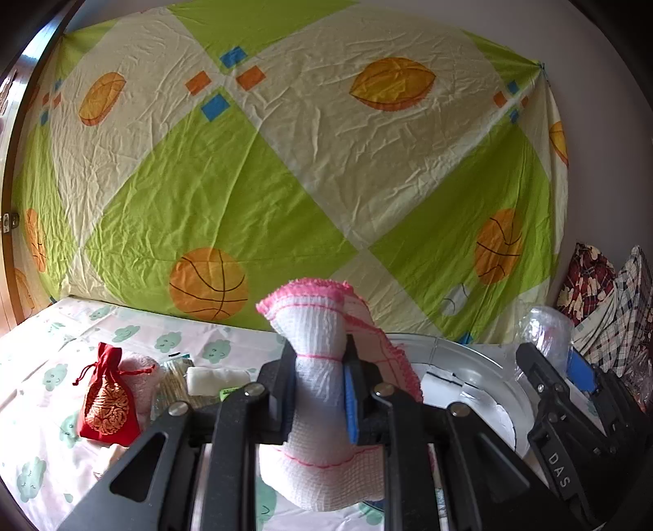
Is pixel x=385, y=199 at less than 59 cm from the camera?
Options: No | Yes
Yes
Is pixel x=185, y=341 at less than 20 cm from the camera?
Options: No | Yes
No
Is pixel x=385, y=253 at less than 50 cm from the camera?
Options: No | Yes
Yes
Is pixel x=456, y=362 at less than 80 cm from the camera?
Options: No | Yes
Yes
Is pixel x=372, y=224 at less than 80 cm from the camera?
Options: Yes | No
Yes
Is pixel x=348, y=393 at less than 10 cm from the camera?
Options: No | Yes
Yes
